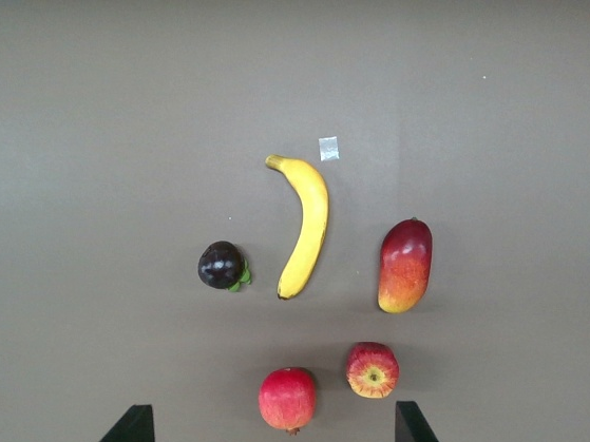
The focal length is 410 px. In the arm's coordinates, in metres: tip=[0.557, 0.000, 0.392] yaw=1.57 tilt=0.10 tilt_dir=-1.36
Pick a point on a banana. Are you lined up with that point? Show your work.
Banana: pixel (305, 179)
Where the gripper would land: (325, 270)
Offset right in the picture ≈ -0.022 m
Offset up in the picture ≈ 0.120 m
Picture right, in the arm's axes = (cos(yaw), sin(yaw)) = (cos(1.57), sin(1.57)) = (0.001, 1.000)
Picture up, in the arm's axes = (-sin(yaw), cos(yaw)) = (-1.000, 0.001)
Move = offset right · picture right + offset up · picture up = -0.022 · (0.001, 1.000) + 0.120 · (-1.000, 0.001) = (-0.120, -0.022) m
New position = tip + move = (0.557, 0.000) + (-0.120, -0.022) = (0.437, -0.022) m
Distance to move = √((-0.120)² + (-0.022)²) = 0.122 m
Lined up (within 0.02 m)? 0.122 ≥ 0.02, so no
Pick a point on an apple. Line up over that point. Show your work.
Apple: pixel (370, 363)
Where the gripper would land: (325, 270)
Offset right in the picture ≈ 0.057 m
Offset up in the picture ≈ -0.106 m
Picture right, in the arm's axes = (cos(yaw), sin(yaw)) = (cos(1.57), sin(1.57)) = (0.001, 1.000)
Picture up, in the arm's axes = (-sin(yaw), cos(yaw)) = (-1.000, 0.001)
Move = offset right · picture right + offset up · picture up = 0.057 · (0.001, 1.000) + (-0.106) · (-1.000, 0.001) = (0.106, 0.057) m
New position = tip + move = (0.557, 0.000) + (0.106, 0.057) = (0.663, 0.057) m
Distance to move = √(0.106² + 0.057²) = 0.120 m
Already lined up (within 0.02 m)? 0.120 ≥ 0.02, so no
